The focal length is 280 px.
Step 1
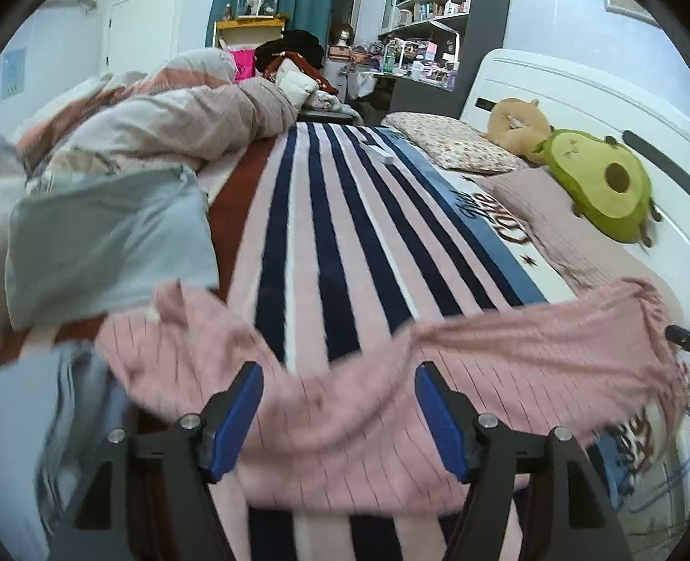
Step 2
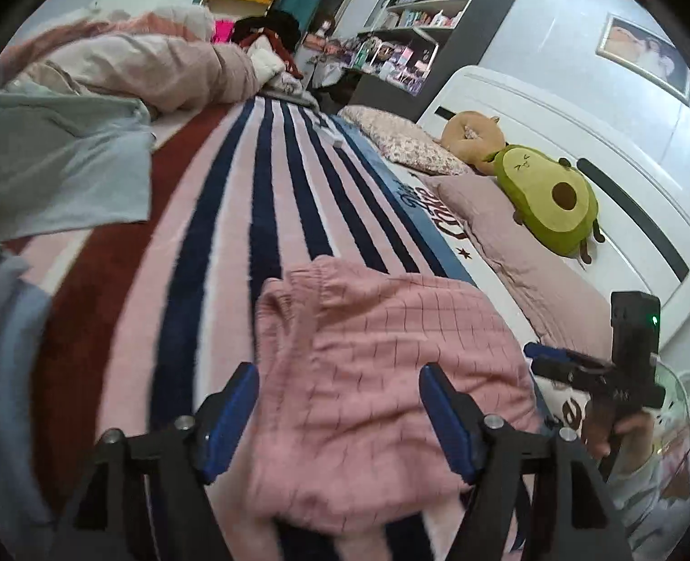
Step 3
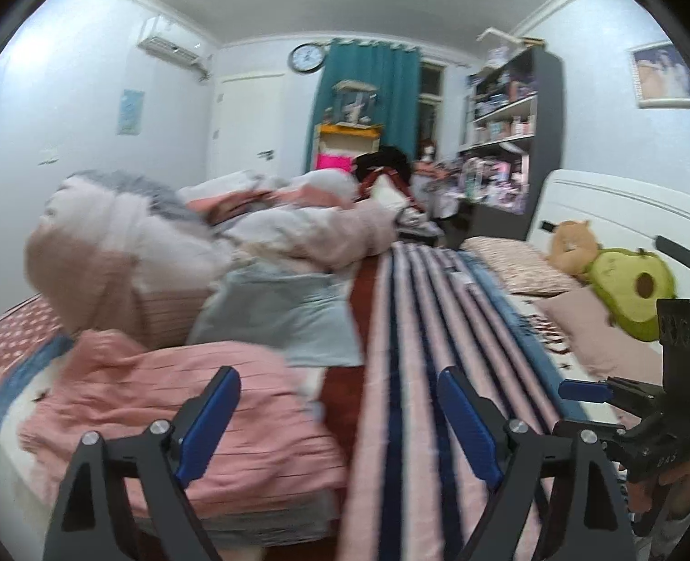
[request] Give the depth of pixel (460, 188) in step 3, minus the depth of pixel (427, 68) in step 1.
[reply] 106.2 centimetres
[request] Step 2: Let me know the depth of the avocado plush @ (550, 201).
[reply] 58.3 centimetres
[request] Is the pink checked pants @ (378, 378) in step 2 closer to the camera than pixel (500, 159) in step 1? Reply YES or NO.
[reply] YES
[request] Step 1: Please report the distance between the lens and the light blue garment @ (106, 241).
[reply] 23.3 centimetres
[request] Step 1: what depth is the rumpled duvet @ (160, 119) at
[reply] 36.7 centimetres
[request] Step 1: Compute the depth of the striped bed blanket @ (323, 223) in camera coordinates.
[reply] 43.0 centimetres
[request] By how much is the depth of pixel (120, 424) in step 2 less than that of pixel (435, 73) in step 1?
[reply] 124.9 centimetres
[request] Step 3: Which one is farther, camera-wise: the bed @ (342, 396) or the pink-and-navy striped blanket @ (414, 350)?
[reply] the pink-and-navy striped blanket
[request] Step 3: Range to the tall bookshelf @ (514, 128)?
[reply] 145.0 centimetres
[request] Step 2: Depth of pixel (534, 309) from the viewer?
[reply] 42.1 centimetres
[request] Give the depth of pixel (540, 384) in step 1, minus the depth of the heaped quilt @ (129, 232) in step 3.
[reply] -11.3 centimetres
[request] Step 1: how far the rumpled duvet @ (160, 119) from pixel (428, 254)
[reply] 54.0 centimetres
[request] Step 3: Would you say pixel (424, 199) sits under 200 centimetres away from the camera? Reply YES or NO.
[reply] NO
